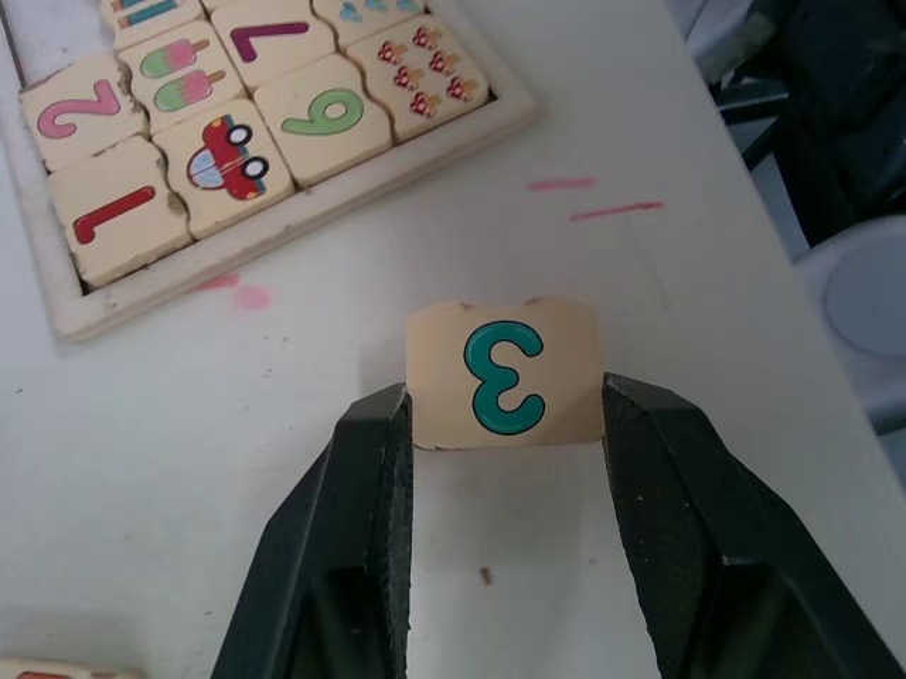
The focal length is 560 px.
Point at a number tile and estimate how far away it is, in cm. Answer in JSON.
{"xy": [326, 123], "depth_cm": 14.2}
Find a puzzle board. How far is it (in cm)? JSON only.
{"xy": [82, 310], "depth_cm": 12.7}
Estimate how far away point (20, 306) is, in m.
0.13
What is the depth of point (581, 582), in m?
0.10
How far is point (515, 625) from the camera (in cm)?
9.9
